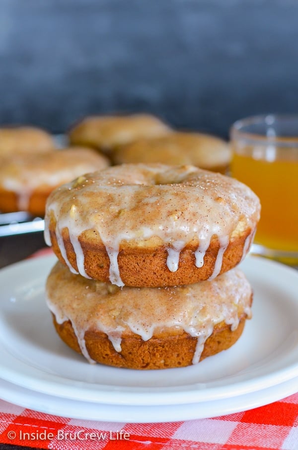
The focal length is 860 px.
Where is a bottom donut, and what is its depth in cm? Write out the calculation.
Location: (149, 319)
Edges: (53, 317), (249, 317)
Size in pixels = 249 - 53 = 196 px
Physical size: about 7.9 cm
Distance = focal length * physical size / size in pixels = 860 * 7.9 / 196 = 34.7 cm
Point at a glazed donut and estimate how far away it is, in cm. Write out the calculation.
Location: (152, 225)
Edges: (46, 226), (258, 220)
Size in pixels = sqrt((258 - 46)^2 + (226 - 220)^2) = 212 px
Physical size: about 8.4 cm
Distance = focal length * physical size / size in pixels = 860 * 8.4 / 212 = 34.1 cm
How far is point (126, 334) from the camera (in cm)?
34.3
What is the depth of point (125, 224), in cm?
32.9
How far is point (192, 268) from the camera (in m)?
0.338
